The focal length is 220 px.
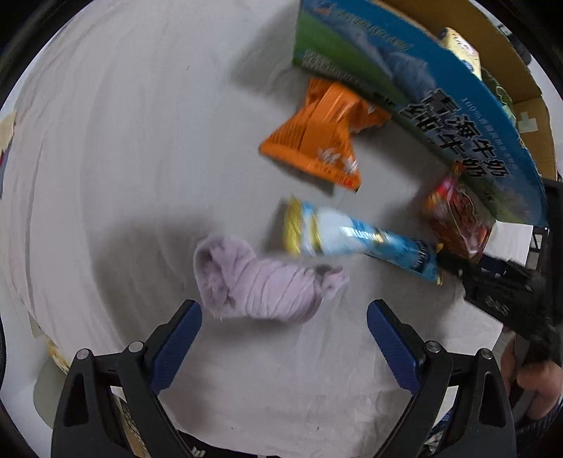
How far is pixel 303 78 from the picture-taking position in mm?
145

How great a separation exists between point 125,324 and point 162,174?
0.159 meters

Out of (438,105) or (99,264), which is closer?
(438,105)

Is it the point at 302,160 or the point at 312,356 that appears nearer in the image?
the point at 302,160

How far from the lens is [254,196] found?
15.8 cm

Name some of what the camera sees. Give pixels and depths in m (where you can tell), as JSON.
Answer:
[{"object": "orange snack bag", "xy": [318, 141], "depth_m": 0.143}, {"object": "white cloth-covered table", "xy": [116, 148], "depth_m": 0.145}, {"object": "light blue snack packet", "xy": [355, 236], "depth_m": 0.148}, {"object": "yellow packet", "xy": [459, 48]}, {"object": "bundled lilac sock", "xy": [262, 278]}]

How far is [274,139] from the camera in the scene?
151mm

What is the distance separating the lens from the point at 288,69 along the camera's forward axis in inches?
5.64

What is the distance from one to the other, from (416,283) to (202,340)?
8.16 inches

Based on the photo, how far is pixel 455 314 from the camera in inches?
7.23

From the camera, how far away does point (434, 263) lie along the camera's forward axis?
168 mm

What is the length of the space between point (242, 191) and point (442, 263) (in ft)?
0.636

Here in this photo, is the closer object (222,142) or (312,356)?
(222,142)

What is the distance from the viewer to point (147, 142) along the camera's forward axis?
147mm

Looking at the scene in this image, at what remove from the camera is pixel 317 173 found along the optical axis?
0.497 feet

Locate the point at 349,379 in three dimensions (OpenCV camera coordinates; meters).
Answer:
(0.070, 0.148, 0.186)

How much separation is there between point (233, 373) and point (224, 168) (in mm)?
188

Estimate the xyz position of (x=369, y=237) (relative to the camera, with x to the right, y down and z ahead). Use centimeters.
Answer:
(6.4, -0.1, 15.1)
